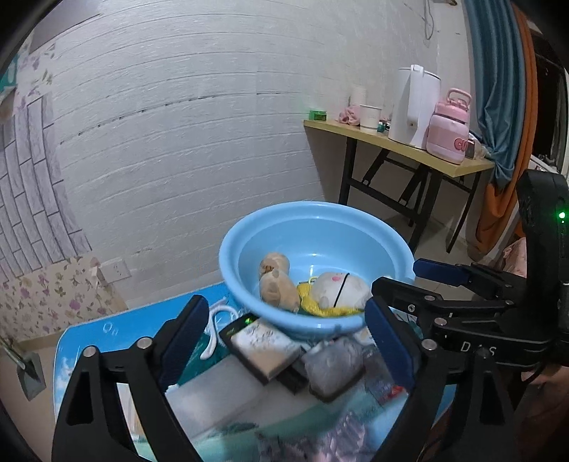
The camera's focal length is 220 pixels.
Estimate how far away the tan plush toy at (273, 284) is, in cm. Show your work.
Real size ≈ 4.4 cm
Opposite edges: (259, 289), (291, 280)
Size in the image = sqrt((291 - 259)^2 + (289 - 280)^2) = 33 px
Depth = focal length * real size / size in the image = 220 * 4.4 / 33 = 29.3 cm
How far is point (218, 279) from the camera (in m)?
0.92
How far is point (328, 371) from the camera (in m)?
0.17
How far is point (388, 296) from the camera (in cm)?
13.7
